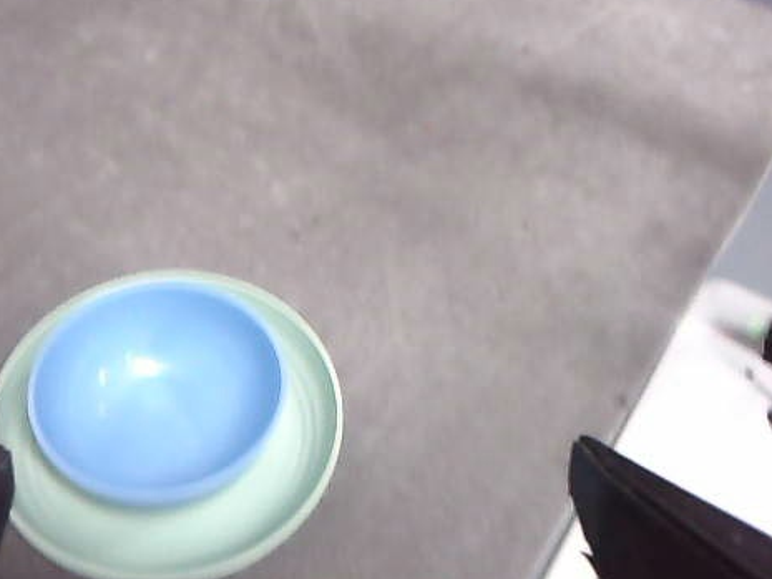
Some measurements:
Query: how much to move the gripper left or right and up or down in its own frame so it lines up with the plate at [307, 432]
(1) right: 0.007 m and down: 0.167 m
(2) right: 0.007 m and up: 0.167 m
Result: 1
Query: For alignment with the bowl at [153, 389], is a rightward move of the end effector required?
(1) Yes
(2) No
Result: 2
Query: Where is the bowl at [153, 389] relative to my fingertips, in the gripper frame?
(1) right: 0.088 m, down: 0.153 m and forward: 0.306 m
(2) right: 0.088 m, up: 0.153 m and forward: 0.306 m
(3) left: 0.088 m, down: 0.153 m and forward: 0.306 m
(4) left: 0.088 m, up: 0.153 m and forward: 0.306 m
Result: 3
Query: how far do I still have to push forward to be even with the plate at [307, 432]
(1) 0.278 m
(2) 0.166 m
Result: 1
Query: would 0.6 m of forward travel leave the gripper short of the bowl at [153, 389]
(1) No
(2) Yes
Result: 1
